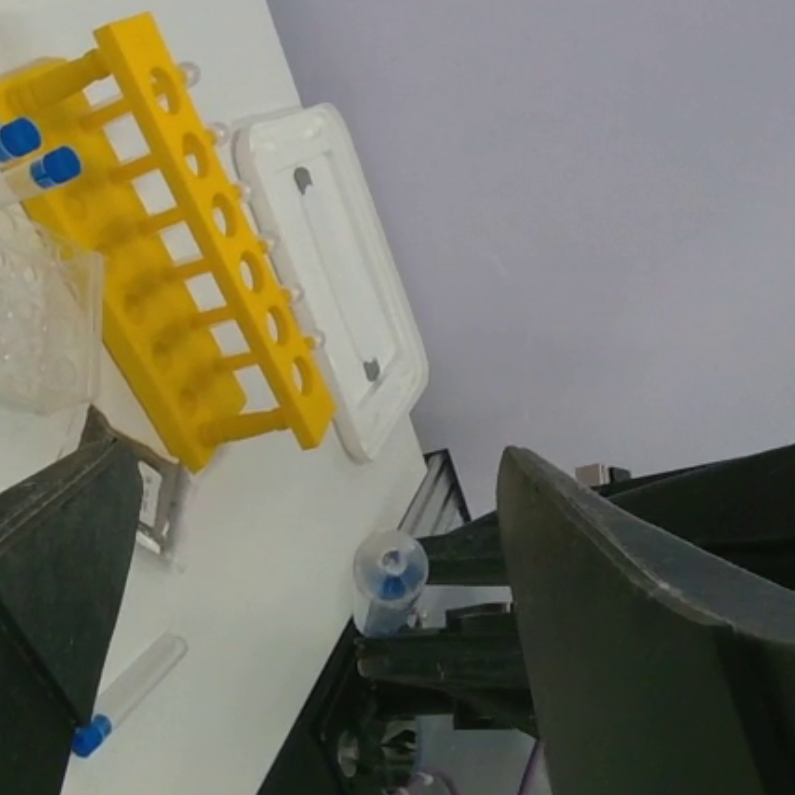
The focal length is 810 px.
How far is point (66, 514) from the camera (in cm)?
11.0
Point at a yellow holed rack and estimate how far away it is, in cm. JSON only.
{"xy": [162, 343], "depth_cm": 45.9}
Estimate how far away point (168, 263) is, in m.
0.478
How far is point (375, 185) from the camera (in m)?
0.809
